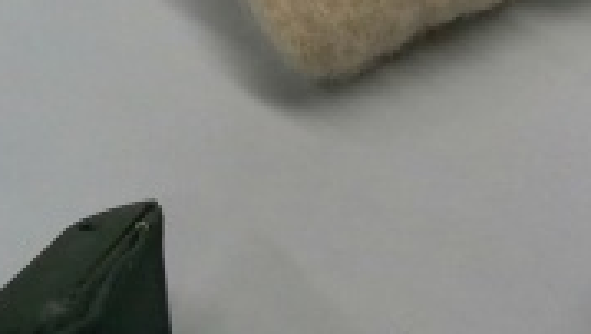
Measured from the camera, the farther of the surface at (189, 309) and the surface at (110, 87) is the surface at (110, 87).
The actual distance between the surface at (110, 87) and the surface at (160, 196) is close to 0.025 m.
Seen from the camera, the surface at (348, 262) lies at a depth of 0.111 m.
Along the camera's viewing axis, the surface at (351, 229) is 0.114 m out.
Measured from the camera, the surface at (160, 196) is 0.120 m away.
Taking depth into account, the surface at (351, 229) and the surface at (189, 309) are 0.028 m apart.
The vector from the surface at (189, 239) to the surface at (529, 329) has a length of 0.054 m.
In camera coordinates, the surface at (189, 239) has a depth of 0.115 m.
